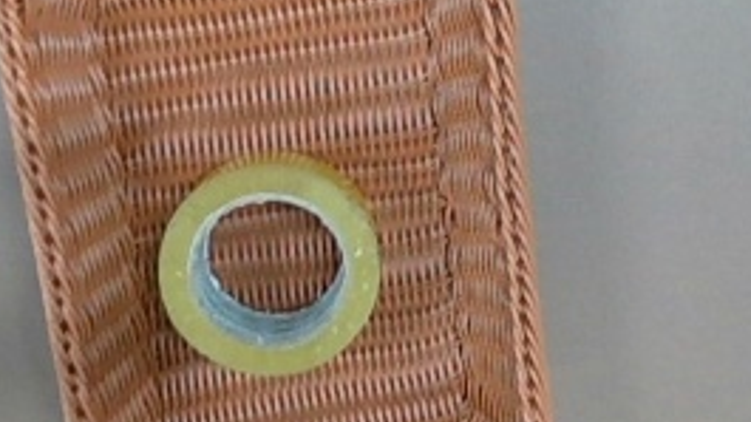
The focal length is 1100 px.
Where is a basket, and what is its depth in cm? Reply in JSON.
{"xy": [185, 41], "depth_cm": 57.1}
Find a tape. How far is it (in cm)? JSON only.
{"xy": [247, 338], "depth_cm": 56.7}
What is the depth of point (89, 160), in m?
0.565
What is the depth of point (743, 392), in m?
0.619
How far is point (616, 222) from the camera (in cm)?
59.8
